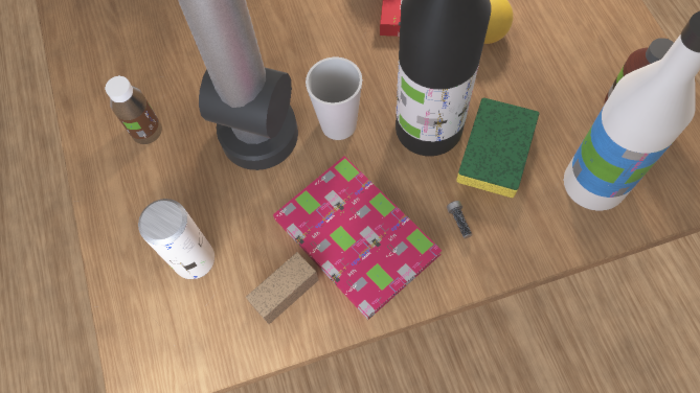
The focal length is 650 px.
Query: How far off is the book at 357,236 from whoever took this picture?
A: 78.5 centimeters
B: 49.7 centimeters
Result: A
Query: Is the bottle at 439,52 nearer to the point the photo was taken from than the cup at 335,88?
A: No
B: Yes
Result: B
Query: Estimate how far from the lens the spot at pixel 274,294 is.
A: 119.8 centimeters
B: 73.7 centimeters
Result: B
Query: Can you tell how far the box at 392,7 is from the camera?
A: 49.4 centimeters
B: 91.0 centimeters
Result: B
Query: Identify the one closer to the camera: the spot at pixel 309,193 or the spot at pixel 478,55.
A: the spot at pixel 309,193
B: the spot at pixel 478,55
Result: B
Query: what depth is the spot at pixel 490,175 at
A: 79.6 centimeters
B: 138.7 centimeters
Result: A
